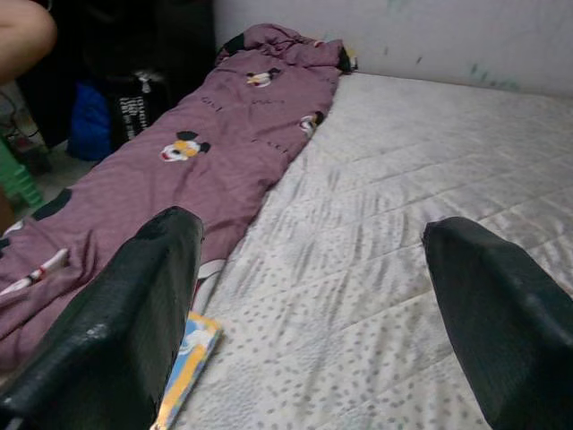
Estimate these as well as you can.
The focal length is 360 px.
Checking: how far is the spot at 462,332 from my camera right now, in millimeters? The range from the camera to the spot at 462,332 is 84 mm.
Quick one: depth of the spot at 429,365, in millimeters? The estimated depth of the spot at 429,365 from the camera is 469 mm.
Please report how much more distance separates the camera from the spot at 312,210 than from the spot at 359,254. (in millimeters) Compared with the spot at 359,254, the spot at 312,210 is farther from the lens by 94 mm.
Find the depth of the spot at 501,174. (in millimeters) The scene depth at the spot at 501,174 is 834 mm.
how far away is the spot at 307,130 from the camera in this shot
(in millimeters) Looking through the camera, the spot at 307,130 is about 949 mm away.
